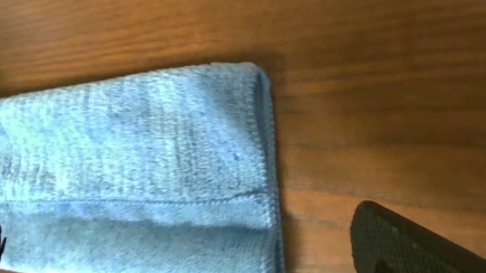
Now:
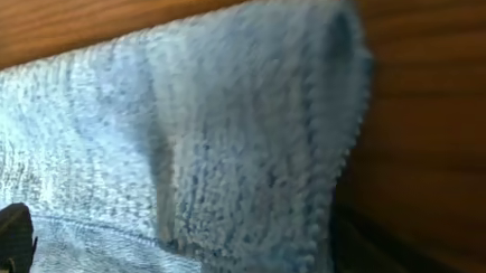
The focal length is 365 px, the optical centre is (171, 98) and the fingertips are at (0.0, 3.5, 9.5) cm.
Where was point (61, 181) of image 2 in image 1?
[75, 173]
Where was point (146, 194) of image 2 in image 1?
[147, 175]
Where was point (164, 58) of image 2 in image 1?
[158, 92]
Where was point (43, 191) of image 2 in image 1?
[57, 183]
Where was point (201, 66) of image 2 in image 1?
[184, 99]
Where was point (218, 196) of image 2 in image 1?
[206, 169]
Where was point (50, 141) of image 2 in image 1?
[65, 146]
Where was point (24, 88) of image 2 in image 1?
[47, 108]
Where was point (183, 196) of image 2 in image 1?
[184, 173]
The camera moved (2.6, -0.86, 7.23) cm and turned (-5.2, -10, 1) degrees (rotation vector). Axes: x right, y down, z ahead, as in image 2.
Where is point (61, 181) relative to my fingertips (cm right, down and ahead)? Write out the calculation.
Same point in image 1: (75, 173)
Lens distortion: small
Without the rotation = (75, 173) rotated by (5.2, 10, -1) degrees = (143, 138)
Disparity in x = 143 - 61 = 82 px
Pixels from centre = 143 - 171 = -28 px
Depth = (focal length × move right - pixels from centre × move ahead) / disparity = (365 × 2.6 - (-28) × 7.23) / 82 = (949 - (-202.44)) / 82 = 1151.44 / 82 = 14.0 cm
Right of the camera = (x - centre x) × depth / focal length = (61 - 171) × 14.0 / 365 = -4.2 cm
Down from the camera = (y - centre y) × depth / focal length = (181 - 98) × 14.0 / 365 = 3.2 cm
From the fingertips = (right, down, depth) - fingertips = (-4.2, 3.2, 14.0) - (0.0, 3.5, 9.5) = (-4.2, -0.3, 4.5) cm
Between the fingers? no
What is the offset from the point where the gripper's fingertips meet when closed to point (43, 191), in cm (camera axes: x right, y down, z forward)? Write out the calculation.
Same point in image 1: (57, 183)
Lens distortion: small
Without the rotation = (57, 183) rotated by (5.2, 10, -1) degrees = (126, 147)
Disparity in x = 126 - 43 = 83 px
Pixels from centre = 126 - 171 = -45 px
Depth = (focal length × move right - pixels from centre × move ahead) / disparity = (365 × 2.6 - (-45) × 7.23) / 83 = (949 - (-325.35)) / 83 = 1274.35 / 83 = 15.4 cm
Right of the camera = (x - centre x) × depth / focal length = (43 - 171) × 15.4 / 365 = -5.4 cm
Down from the camera = (y - centre y) × depth / focal length = (191 - 98) × 15.4 / 365 = 3.9 cm
From the fingertips = (right, down, depth) - fingertips = (-5.4, 3.9, 15.4) - (0.0, 3.5, 9.5) = (-5.4, 0.4, 5.9) cm
Between the fingers? no
